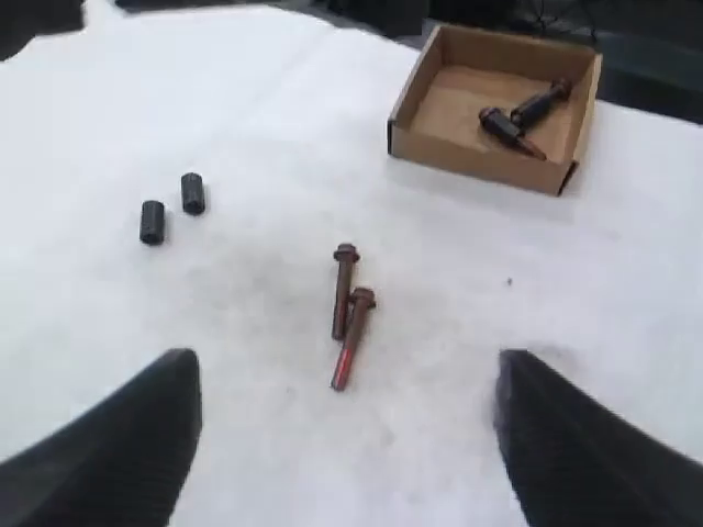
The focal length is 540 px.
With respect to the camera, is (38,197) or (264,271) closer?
(264,271)

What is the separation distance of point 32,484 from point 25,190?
18.65 inches

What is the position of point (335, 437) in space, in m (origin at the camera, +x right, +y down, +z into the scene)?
(-0.010, 0.123, 0.333)

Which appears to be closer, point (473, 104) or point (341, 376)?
point (341, 376)

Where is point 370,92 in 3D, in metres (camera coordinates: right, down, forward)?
(0.018, -0.146, 0.534)

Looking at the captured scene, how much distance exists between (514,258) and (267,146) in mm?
239

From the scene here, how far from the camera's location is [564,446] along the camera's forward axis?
0.089m

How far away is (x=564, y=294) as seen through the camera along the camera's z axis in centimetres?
38.9

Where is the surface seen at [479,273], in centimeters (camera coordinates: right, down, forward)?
(9.5, 2.6, 40.2)

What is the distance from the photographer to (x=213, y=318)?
0.386 m

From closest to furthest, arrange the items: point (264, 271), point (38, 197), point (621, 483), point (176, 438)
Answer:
point (621, 483) < point (176, 438) < point (264, 271) < point (38, 197)

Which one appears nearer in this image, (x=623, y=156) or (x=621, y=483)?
(x=621, y=483)

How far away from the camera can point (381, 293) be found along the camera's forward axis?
1.294 ft

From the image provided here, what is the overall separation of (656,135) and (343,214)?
29.3 cm

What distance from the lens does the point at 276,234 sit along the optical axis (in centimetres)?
43.0

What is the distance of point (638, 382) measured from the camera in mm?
348

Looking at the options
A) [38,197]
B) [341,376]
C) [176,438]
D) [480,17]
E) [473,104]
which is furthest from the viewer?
[480,17]

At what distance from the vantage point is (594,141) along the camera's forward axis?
1.589 ft

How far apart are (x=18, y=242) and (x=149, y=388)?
1.352 feet

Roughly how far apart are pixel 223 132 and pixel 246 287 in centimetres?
17.7

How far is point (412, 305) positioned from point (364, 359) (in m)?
0.054

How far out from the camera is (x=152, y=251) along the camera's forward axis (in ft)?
1.389

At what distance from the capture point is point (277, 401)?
34.8 cm
